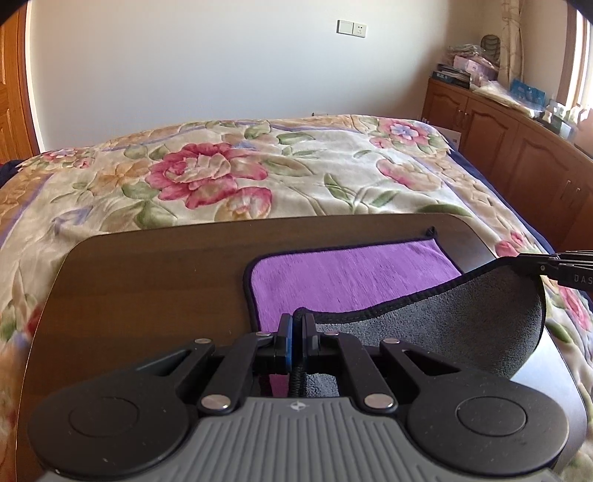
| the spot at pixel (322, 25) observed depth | 107 cm |
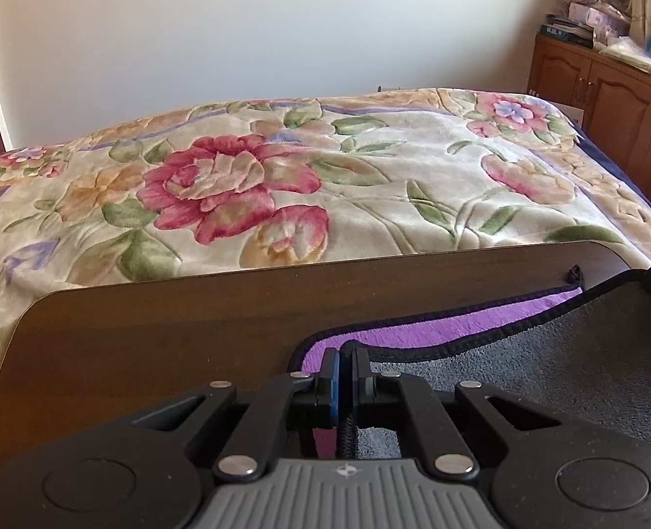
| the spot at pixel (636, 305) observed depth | 19 cm |
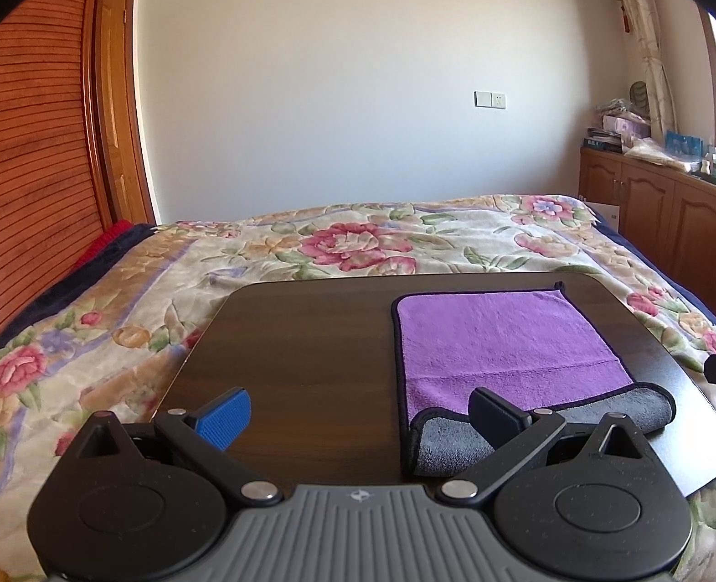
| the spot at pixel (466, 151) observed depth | 157 cm |
